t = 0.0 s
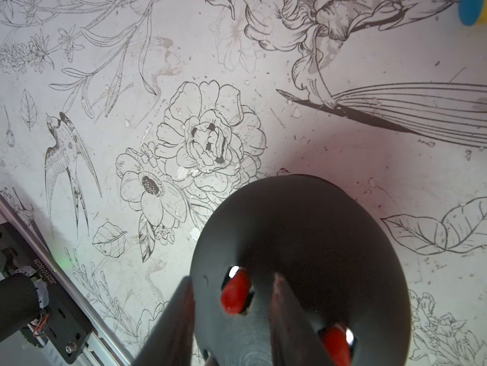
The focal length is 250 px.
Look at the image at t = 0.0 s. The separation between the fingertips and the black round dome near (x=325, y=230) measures 5 centimeters.
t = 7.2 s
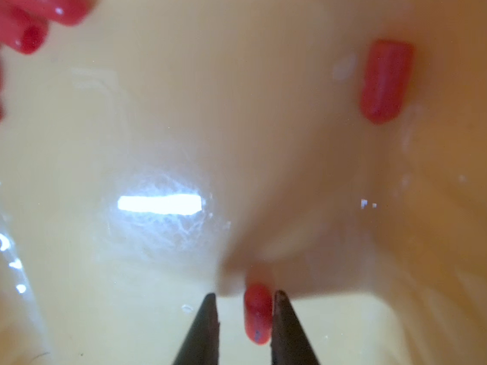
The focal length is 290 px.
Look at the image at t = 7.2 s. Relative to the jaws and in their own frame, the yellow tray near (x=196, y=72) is 1 centimeter to the left, 7 centimeters up and 1 centimeter forward.
